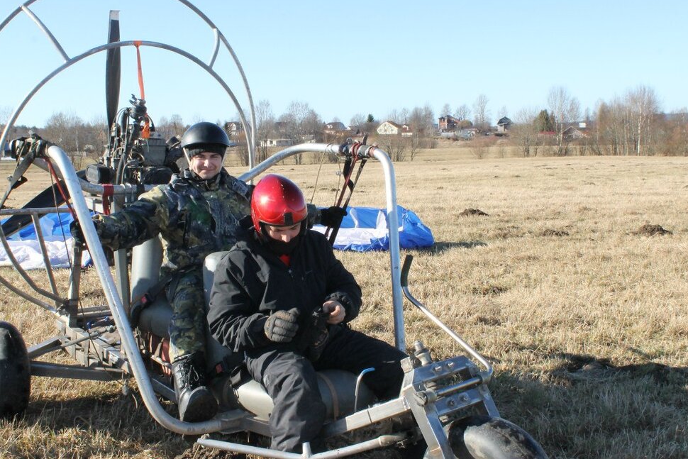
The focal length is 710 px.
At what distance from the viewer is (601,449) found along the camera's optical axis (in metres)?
4.29

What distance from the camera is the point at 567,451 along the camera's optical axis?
14.0ft

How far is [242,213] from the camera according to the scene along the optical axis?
4941 millimetres

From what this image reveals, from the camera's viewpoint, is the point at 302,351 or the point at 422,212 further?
the point at 422,212

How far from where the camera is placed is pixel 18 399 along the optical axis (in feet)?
15.1

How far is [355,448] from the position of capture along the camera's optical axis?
3264mm

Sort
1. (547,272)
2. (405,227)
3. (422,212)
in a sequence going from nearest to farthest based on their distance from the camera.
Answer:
(547,272), (405,227), (422,212)

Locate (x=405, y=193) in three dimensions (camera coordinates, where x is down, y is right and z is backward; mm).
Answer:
(-1073, 1811, -21004)

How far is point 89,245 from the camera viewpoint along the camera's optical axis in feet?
12.4

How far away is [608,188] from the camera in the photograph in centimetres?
2140

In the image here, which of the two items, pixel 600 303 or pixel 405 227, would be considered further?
pixel 405 227

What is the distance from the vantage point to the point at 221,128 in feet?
15.9

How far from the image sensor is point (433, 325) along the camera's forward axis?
6715mm

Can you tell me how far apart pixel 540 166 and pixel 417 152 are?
78.4ft

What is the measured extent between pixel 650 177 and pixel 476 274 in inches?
825

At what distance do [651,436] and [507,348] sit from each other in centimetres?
173

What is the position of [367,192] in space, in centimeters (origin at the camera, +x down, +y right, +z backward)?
(-113, 72, -2159)

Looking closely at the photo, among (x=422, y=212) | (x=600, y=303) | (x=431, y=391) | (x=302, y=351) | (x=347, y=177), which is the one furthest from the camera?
(x=422, y=212)

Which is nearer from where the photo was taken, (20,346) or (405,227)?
(20,346)

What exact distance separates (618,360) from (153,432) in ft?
12.1

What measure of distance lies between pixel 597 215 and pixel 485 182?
10.7 metres

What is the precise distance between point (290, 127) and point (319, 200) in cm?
1312

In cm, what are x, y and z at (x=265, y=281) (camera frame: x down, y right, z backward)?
(29, -43, -384)
